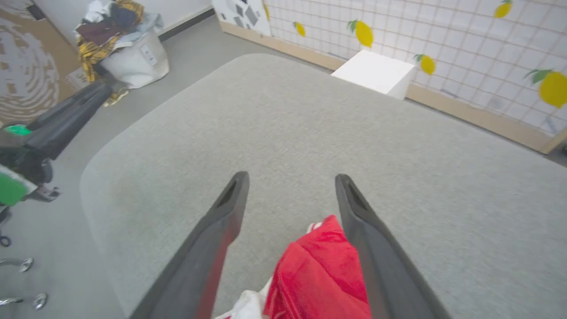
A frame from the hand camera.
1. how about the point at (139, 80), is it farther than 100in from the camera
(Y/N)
N
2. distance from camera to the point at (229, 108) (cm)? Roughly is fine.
41cm
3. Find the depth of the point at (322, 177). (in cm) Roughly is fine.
28cm
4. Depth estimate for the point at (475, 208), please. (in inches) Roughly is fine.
9in
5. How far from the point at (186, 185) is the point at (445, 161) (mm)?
348mm
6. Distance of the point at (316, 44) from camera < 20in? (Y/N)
N
